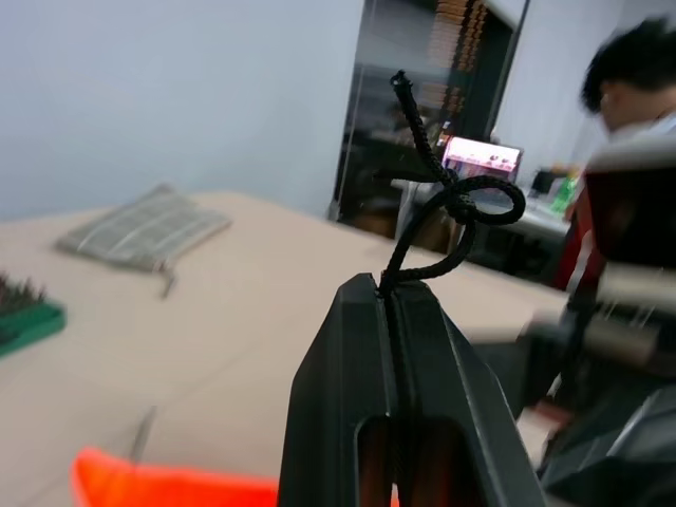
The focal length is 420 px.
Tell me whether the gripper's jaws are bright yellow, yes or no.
No, they are black.
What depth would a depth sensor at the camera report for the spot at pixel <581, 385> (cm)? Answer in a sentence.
From the look of it, the spot at pixel <581, 385> is 12.5cm from the camera.
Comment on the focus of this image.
The gripper tips and the cord are fairly sharp, while the table and background are blurry.
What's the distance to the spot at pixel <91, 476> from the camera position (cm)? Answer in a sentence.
Looking through the camera, the spot at pixel <91, 476> is about 20.6cm away.
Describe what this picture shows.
A black gripper holds a knotted black cord above a pale tabletop with a grey pouch, a green object and something bright orange on it, while a dark-haired person and a lit screen appear in the blurry background.
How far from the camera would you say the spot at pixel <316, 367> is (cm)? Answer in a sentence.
Looking through the camera, the spot at pixel <316, 367> is about 6.7cm away.
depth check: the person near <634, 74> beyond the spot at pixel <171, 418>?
Yes
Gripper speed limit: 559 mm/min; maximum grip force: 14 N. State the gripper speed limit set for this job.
The gripper speed limit is 559 mm/min.
